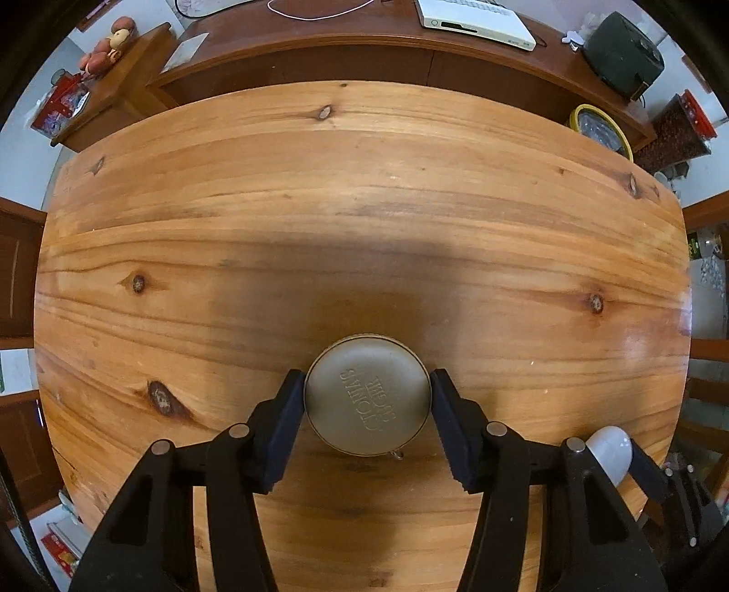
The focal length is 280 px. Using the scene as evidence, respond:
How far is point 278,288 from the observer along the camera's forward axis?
0.124 meters

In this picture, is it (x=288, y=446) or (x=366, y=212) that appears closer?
(x=288, y=446)

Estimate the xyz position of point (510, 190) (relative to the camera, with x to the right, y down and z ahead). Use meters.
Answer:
(0.076, -0.060, 0.125)

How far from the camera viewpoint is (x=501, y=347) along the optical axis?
0.122 m

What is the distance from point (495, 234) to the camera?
0.124 meters

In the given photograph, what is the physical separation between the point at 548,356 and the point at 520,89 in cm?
86.1

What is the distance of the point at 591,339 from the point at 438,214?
0.373 ft

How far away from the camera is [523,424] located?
12.0cm

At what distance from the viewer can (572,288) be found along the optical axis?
0.123 metres

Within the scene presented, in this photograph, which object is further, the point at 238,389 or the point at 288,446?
the point at 238,389

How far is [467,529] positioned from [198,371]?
0.176 m

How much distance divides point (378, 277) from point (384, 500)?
0.373 ft

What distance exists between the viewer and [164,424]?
0.400 ft

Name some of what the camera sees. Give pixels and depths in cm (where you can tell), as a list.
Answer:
- round grey-green tin [367,395]: 10.4 cm
- yellow-rimmed bowl [599,130]
- wooden table [365,219]: 12.5 cm

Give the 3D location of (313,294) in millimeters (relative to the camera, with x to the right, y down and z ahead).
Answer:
(-23, -5, 124)

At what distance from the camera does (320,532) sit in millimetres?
119

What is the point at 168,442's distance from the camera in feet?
0.204
